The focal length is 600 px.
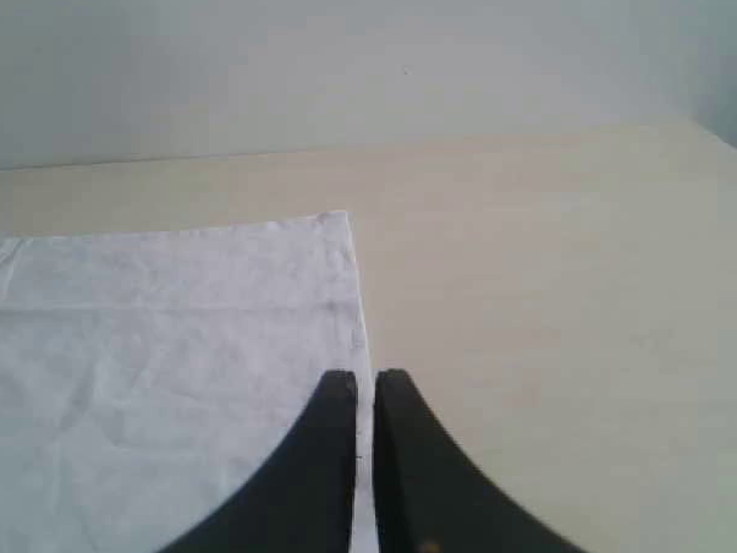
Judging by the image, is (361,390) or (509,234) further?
(509,234)

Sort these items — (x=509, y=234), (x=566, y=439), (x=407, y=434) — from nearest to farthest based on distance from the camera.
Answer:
(x=407, y=434)
(x=566, y=439)
(x=509, y=234)

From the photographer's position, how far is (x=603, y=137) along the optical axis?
2.155ft

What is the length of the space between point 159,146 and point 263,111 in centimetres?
12.1

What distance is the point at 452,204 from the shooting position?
0.552 meters

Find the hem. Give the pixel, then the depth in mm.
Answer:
[356, 295], 444 mm

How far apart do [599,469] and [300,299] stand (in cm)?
22.5

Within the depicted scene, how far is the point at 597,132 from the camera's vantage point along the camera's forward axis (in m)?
0.669

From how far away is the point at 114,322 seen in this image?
43.1 cm

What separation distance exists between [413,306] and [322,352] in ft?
0.261

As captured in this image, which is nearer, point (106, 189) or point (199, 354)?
point (199, 354)

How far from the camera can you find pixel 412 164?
2.053 feet

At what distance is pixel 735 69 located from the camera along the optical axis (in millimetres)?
644

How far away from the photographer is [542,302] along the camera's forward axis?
1.417ft

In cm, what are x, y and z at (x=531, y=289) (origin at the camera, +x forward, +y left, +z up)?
(44.4, -11.9, -0.9)

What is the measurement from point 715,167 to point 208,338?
50.1 centimetres

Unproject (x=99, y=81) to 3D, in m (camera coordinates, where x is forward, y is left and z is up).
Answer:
(0.596, 0.268, 0.195)

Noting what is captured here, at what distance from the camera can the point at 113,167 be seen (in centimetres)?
65.1
